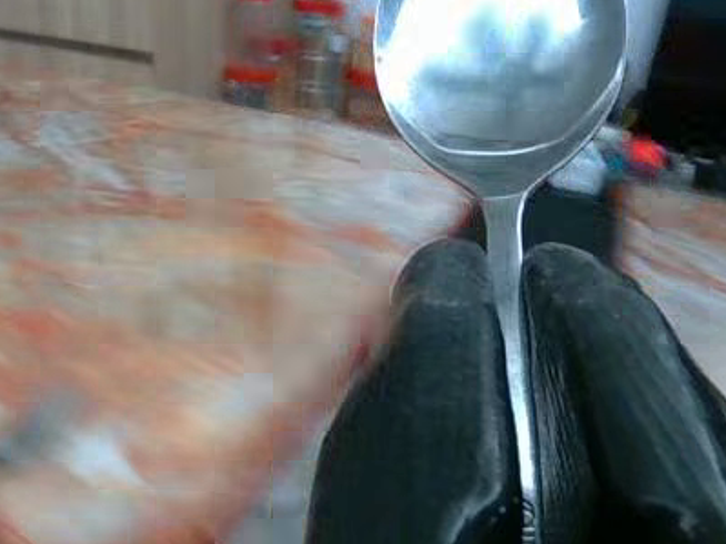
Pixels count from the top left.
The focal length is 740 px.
Please compare point [386, 48] and point [141, 177] and say which is nearer to the camera. Answer in a sentence. Answer: Of the two, point [386, 48] and point [141, 177], the one nearest the camera is point [386, 48].
Kindly provide the distance between point [259, 452] and point [435, 66]. Roughly is fine. Answer in a sentence. Answer: The segment joining point [259, 452] and point [435, 66] has a length of 9 inches.
Distance between point [359, 250] and point [386, 48] please
Roughly is fine. Answer in a sentence. Answer: As the crow flies, point [359, 250] to point [386, 48] is 16 inches.
Find the real distance, not the image one, between point [141, 177] and point [446, 102]. Roughly is fine. Answer in a sentence. Answer: In the real scene, point [141, 177] and point [446, 102] are separated by 22 inches, point to point.
Going by depth from the camera, is point [259, 452] the nearer one relative to point [359, 250]? Answer yes or no. Answer: Yes
How far does point [435, 66] lie from the point of view of this shot? Roughly is fine. Answer in a sentence. Answer: The range from the camera to point [435, 66] is 5 inches.
What distance is point [446, 102] from the camera at? Roughly is fine. Answer in a sentence. Answer: Point [446, 102] has a depth from the camera of 5 inches.
What distance is point [608, 11] from the camera at? Roughly is fine. Answer in a sentence. Answer: The depth of point [608, 11] is 5 inches.
